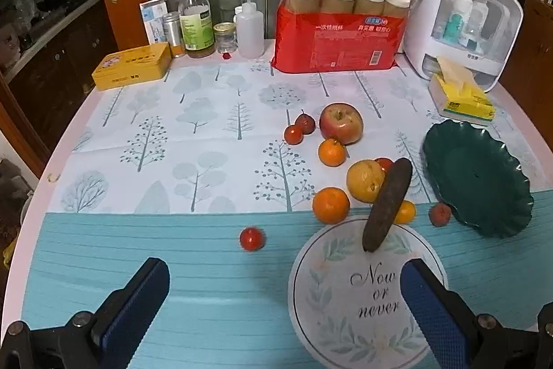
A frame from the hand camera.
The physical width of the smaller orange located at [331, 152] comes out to 4.1 centimetres.
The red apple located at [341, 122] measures 6.5 centimetres across.
